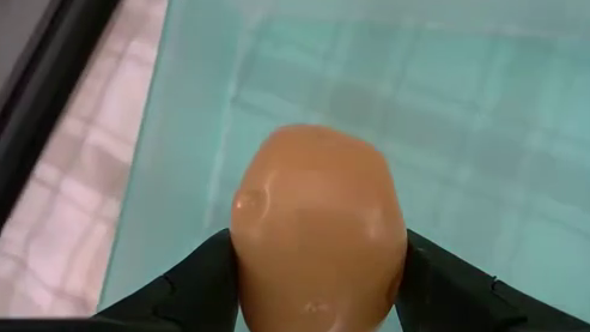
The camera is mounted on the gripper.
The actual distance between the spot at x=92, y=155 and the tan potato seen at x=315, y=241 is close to 15.3 cm.
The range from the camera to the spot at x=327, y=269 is 8.5 cm.
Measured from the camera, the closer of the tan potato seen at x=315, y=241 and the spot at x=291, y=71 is the tan potato seen at x=315, y=241.
